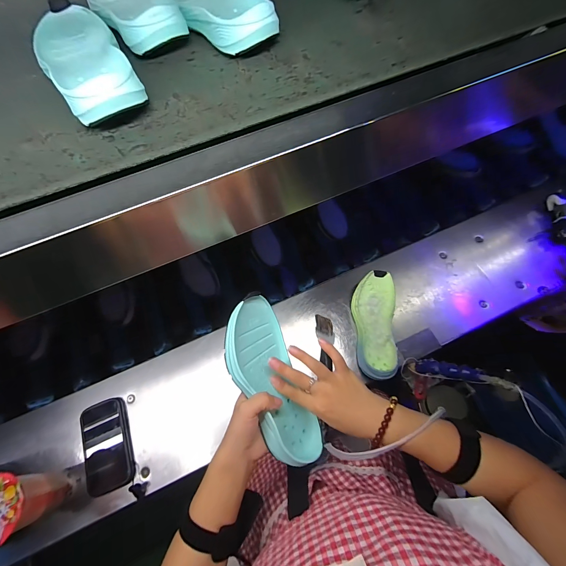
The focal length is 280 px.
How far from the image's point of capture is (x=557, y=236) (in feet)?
2.218

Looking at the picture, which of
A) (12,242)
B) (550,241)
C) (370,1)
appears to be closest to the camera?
(12,242)

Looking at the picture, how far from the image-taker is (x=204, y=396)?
63.1cm

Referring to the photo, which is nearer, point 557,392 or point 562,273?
point 562,273

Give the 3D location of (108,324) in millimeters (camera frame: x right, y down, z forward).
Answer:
(-405, 95, 649)

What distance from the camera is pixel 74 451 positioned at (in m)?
0.538

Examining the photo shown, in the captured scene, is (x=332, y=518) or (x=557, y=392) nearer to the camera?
(x=332, y=518)

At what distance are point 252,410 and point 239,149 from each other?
11.40 inches

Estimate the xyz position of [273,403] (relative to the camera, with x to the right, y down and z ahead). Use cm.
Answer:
(-1.1, 14.8, 34.7)

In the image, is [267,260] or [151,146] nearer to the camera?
[151,146]

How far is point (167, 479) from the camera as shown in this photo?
0.530 meters

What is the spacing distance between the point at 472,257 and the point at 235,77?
66.5 centimetres

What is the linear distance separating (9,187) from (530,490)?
58.1 cm

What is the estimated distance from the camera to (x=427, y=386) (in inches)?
24.62

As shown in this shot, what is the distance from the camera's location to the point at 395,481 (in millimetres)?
398

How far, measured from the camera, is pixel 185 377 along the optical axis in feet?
2.069

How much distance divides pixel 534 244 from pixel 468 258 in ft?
0.579

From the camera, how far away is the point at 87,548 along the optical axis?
1.110 metres

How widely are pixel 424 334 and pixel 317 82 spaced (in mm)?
524

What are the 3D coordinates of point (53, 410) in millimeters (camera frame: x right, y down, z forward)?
(-494, 274, 603)

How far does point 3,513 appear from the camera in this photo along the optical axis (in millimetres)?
395

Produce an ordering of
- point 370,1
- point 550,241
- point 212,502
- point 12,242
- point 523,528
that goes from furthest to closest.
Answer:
point 550,241
point 370,1
point 212,502
point 523,528
point 12,242

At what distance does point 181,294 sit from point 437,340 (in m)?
0.597
